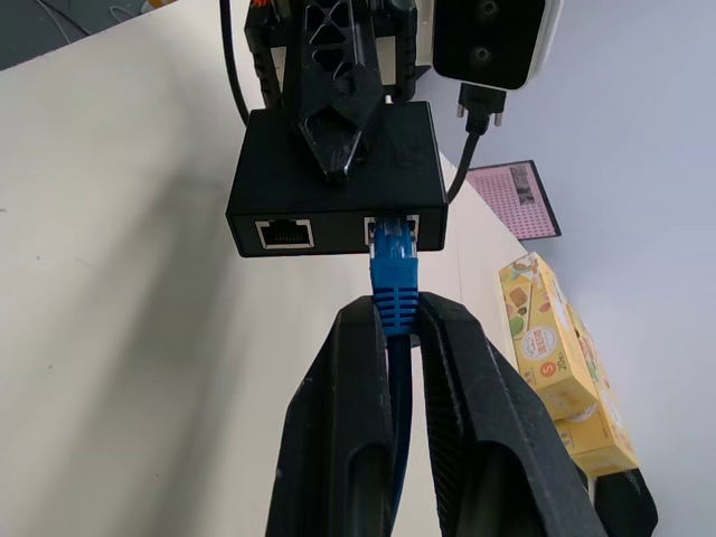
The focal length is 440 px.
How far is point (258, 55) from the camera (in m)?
0.167
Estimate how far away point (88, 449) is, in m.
0.160
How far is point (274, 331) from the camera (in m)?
0.253
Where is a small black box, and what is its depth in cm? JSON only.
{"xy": [284, 212], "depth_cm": 11.2}
